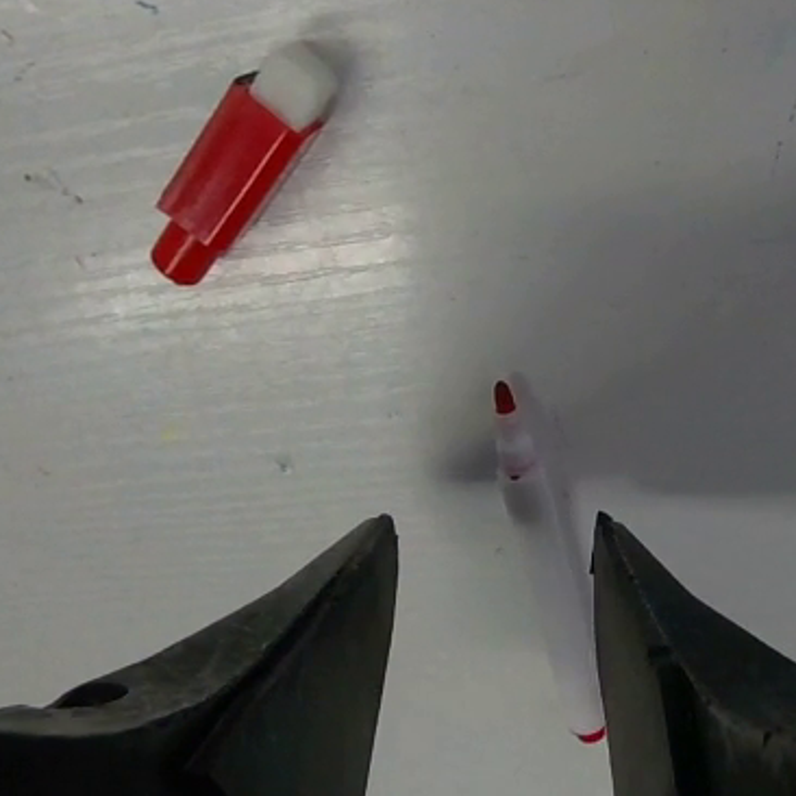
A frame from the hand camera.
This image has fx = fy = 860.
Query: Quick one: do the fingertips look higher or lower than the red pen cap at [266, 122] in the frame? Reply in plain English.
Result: The fingertips are lower in the frame.
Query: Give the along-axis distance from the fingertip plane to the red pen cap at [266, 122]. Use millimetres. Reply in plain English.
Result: The approach-axis offset between the TCP and the red pen cap at [266, 122] is 28 mm.
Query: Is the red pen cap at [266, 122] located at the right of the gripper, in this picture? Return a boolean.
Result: False
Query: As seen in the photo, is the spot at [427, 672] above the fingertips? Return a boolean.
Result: False.
